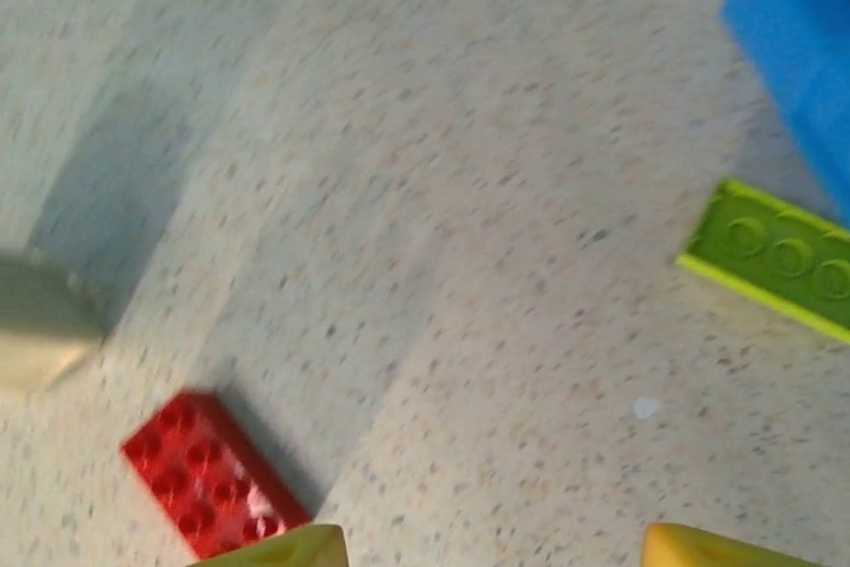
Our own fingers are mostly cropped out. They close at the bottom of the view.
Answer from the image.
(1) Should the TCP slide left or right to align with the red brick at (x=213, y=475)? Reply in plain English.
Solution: In this image, the red brick at (x=213, y=475) sits on the gripper's left.
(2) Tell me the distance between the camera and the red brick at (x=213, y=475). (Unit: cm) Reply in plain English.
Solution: The distance between the camera and the red brick at (x=213, y=475) comes out to 20.0 centimeters.
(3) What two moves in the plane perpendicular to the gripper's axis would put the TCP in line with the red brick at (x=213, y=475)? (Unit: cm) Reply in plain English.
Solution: To line the gripper up with the red brick at (x=213, y=475) in its own frame, it should move 9.4 centimeters to the left and 5.9 centimeters down.
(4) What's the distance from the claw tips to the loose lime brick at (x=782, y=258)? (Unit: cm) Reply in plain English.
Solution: Right now, the loose lime brick at (x=782, y=258) is 15.3 centimeters from the gripper tips.
